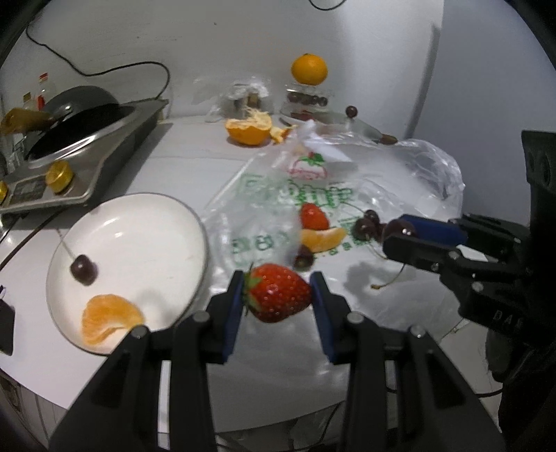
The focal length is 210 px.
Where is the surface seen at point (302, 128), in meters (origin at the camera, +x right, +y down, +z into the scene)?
(0.032, -0.117, 0.242)

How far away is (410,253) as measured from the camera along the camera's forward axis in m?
0.113

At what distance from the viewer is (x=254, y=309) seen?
0.322ft

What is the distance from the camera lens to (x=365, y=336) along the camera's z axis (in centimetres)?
6.5

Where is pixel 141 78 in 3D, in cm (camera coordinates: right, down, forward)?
(-39.3, -42.6, 41.4)

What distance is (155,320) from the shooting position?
0.142 m

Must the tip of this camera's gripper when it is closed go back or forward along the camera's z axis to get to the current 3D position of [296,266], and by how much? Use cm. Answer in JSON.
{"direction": "forward", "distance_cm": 7.0}

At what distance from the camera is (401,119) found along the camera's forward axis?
0.730 meters

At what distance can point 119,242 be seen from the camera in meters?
0.188

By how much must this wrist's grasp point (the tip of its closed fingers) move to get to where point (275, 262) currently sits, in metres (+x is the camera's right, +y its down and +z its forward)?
(0.000, 0.001, 0.070)

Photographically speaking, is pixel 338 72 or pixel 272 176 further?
pixel 338 72

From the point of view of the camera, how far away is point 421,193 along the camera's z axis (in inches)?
10.16

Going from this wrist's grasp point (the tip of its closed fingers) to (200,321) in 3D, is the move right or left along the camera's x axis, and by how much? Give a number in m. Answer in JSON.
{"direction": "left", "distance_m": 0.029}

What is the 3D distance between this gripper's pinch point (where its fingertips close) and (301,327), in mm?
67

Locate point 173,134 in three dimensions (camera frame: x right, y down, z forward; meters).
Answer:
(-0.246, -0.215, 0.436)

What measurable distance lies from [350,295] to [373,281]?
0.123ft

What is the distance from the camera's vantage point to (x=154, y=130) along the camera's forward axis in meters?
0.455

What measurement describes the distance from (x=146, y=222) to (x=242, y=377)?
188 mm

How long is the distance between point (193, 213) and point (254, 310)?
13.6cm

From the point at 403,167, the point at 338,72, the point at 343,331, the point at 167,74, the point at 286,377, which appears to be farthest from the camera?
the point at 338,72

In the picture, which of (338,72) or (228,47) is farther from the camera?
(338,72)

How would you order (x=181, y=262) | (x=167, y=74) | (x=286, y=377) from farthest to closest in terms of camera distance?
1. (x=167, y=74)
2. (x=181, y=262)
3. (x=286, y=377)

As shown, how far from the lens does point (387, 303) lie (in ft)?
0.627

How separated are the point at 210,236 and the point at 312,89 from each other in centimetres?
49.5

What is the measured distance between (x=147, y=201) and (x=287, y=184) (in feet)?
0.602

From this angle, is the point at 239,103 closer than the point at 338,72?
Yes

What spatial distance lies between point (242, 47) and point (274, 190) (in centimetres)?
50.9
